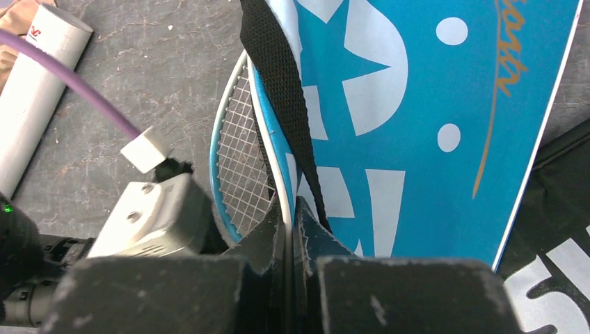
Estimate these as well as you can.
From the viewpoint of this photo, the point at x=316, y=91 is 17.9 centimeters away.
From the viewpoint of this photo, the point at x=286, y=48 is 12.9 centimeters away.
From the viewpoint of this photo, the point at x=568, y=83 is 21.1 centimeters away.
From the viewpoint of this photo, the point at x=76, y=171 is 46.5 centimeters away.
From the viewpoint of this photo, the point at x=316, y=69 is 17.9 centimeters away.
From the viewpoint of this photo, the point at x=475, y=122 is 20.0 centimeters away.
